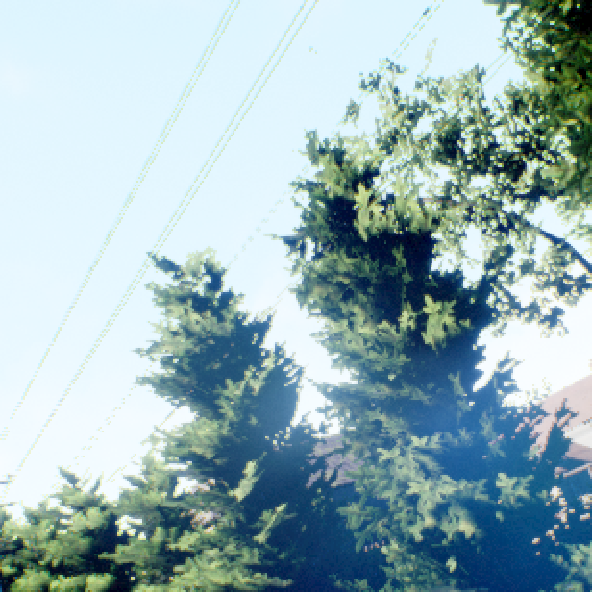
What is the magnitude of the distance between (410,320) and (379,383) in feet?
3.92

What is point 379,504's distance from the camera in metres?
33.7

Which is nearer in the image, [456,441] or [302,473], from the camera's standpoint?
[456,441]

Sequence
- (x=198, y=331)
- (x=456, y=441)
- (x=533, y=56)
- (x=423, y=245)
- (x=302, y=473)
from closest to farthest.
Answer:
1. (x=456, y=441)
2. (x=423, y=245)
3. (x=302, y=473)
4. (x=198, y=331)
5. (x=533, y=56)

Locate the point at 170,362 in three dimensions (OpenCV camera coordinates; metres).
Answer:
(-2.74, 1.59, 14.24)

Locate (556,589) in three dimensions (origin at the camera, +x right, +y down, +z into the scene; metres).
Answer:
(3.49, 3.93, 7.35)

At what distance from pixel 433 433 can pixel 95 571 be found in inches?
670

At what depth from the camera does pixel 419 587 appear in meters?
7.91

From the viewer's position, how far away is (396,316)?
33.1ft

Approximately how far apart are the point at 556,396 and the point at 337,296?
55889 millimetres

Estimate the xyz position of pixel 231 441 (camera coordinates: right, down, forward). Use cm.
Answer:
(-131, 309, 1282)

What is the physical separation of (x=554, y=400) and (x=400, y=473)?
56.2 metres

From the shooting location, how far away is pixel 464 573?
26.3 feet

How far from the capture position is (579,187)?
7.01 m

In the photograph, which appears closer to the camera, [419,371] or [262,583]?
[419,371]

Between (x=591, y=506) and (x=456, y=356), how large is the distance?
3.32 metres

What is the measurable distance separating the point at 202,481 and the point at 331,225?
6.17m

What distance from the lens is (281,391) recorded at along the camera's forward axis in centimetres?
1382

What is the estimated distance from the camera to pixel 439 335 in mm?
8985

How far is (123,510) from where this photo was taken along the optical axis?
1724 centimetres

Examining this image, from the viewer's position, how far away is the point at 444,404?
862cm

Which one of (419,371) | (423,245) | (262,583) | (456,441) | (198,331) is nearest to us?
(456,441)

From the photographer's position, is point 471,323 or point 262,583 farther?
point 262,583
